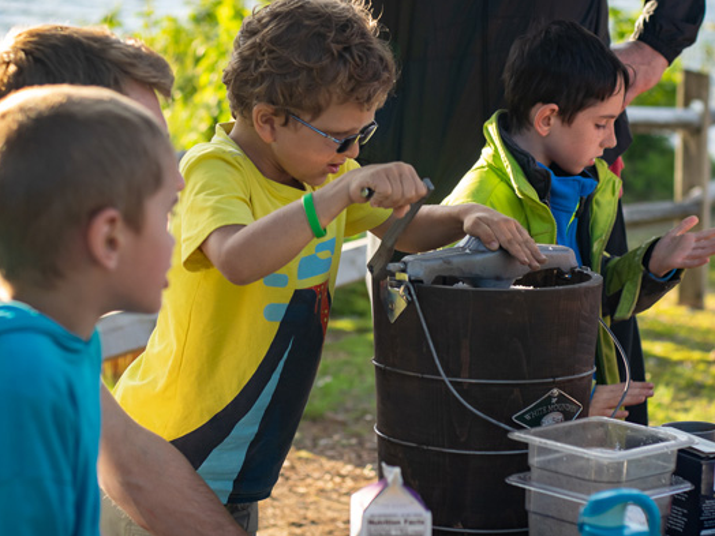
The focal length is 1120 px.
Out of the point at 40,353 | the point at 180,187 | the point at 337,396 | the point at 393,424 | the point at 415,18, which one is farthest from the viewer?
the point at 337,396

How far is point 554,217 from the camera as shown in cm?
249

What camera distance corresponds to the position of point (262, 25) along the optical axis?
212 cm

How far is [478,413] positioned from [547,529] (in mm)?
210

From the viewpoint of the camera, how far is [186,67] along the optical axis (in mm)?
7448

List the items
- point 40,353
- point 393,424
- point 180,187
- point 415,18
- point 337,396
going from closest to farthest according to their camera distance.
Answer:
point 40,353 < point 180,187 < point 393,424 < point 415,18 < point 337,396

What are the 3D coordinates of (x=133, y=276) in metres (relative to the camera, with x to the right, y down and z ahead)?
(-0.26, 0.01, 1.33)

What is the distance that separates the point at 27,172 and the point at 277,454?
1.07m

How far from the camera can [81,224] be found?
4.18ft

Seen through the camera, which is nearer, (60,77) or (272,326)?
(60,77)

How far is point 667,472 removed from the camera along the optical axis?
178 cm

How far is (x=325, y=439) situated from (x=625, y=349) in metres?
2.46

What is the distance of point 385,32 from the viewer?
119 inches

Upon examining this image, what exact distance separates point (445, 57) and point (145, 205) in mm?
1817

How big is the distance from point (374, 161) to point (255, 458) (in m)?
1.11

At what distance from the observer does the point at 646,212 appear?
7052 millimetres

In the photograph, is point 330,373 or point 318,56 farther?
point 330,373

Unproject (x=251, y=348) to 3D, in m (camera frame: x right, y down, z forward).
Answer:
(-0.20, 0.15, 2.09)

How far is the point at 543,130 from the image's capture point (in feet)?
8.48

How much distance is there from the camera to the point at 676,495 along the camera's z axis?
187cm

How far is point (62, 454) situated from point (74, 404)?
0.22ft

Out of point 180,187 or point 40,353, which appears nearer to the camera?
point 40,353

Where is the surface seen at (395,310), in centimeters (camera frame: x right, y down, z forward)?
(6, 7, 186)
